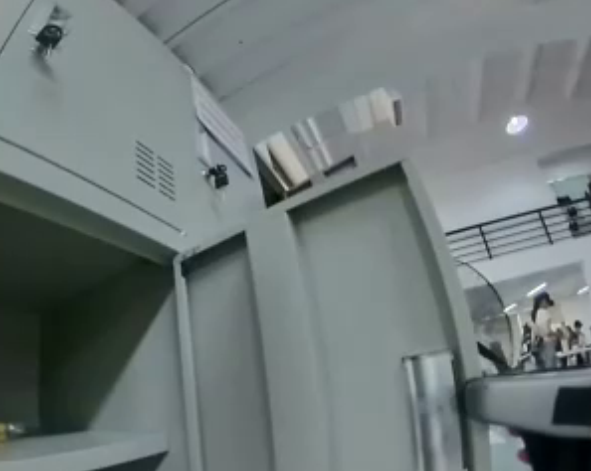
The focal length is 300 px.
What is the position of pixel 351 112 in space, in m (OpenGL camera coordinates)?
(0.971, 2.062, -5.373)

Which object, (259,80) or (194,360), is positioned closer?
(194,360)

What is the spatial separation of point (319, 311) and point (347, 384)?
7.0 centimetres

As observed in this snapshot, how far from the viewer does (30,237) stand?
0.232 m

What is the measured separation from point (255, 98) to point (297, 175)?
3832 millimetres

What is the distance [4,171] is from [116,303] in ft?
0.851

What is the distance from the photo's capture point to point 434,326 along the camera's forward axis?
9.68 inches

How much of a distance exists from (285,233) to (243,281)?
6.4cm

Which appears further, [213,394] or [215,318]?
[215,318]

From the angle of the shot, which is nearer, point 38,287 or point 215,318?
point 215,318

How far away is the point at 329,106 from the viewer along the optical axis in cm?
180.0

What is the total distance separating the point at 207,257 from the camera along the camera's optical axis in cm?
33.1

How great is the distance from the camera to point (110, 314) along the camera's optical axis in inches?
14.20

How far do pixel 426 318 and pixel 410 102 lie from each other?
576.4cm

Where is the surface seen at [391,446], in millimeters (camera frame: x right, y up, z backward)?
(89, -161, -212)

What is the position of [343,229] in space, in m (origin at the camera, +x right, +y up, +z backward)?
(0.045, 0.006, -0.302)

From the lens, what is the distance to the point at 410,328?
25.1 cm

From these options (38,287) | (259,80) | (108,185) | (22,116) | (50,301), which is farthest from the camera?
(259,80)

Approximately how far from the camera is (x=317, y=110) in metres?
1.801

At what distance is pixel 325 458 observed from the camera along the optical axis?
0.211 meters

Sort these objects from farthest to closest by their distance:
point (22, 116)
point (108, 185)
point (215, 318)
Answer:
1. point (215, 318)
2. point (108, 185)
3. point (22, 116)

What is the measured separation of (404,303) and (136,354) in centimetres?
31.1

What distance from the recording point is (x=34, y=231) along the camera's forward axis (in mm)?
227
